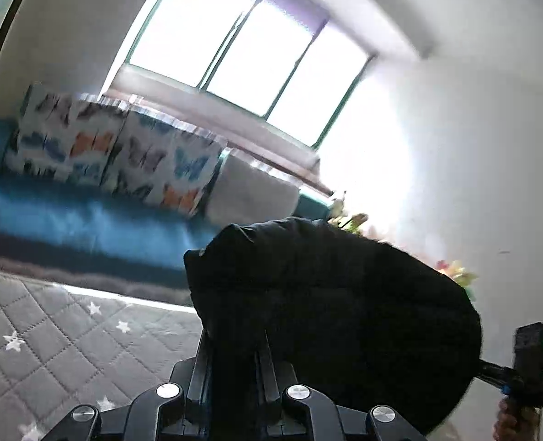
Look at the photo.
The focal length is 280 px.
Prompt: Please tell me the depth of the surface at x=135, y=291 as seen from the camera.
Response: Around 1.07 m

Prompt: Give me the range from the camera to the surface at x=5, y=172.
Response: Around 0.99 m

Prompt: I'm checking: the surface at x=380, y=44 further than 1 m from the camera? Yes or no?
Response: Yes

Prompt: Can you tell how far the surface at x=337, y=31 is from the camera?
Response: Around 2.55 m

